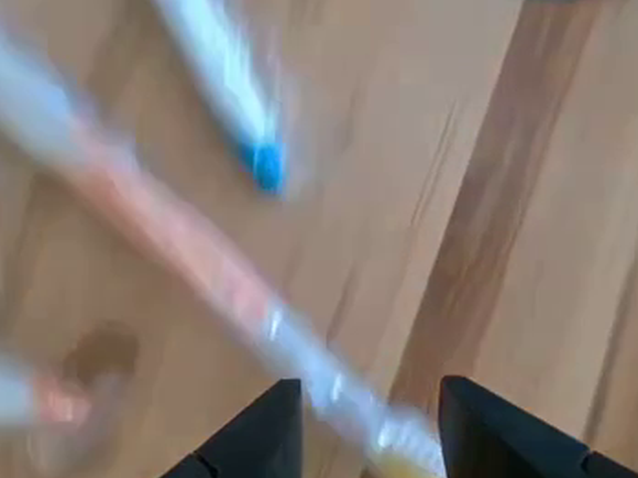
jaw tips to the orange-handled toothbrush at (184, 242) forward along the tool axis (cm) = 4.1
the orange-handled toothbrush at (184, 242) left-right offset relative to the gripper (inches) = left: 1.7
